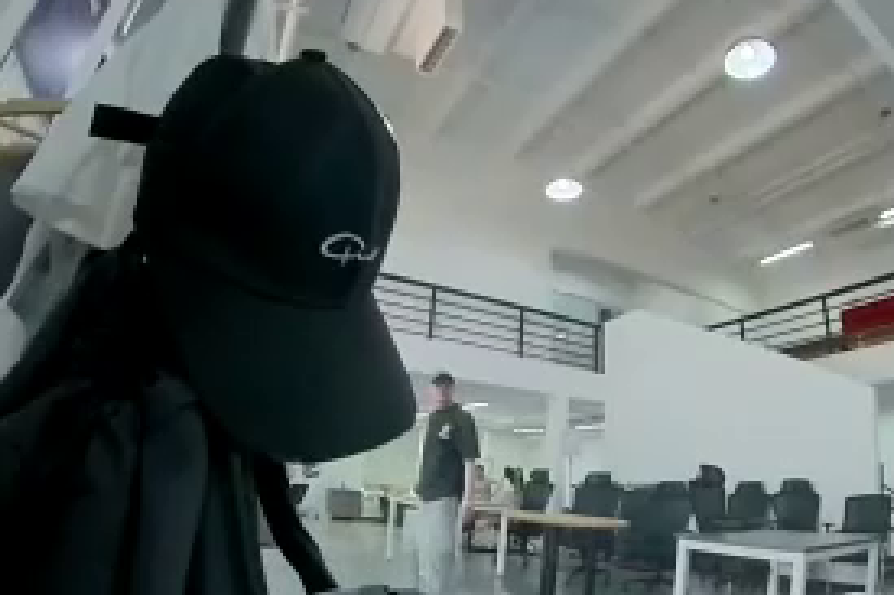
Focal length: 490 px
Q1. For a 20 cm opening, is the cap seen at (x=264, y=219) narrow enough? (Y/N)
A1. Y

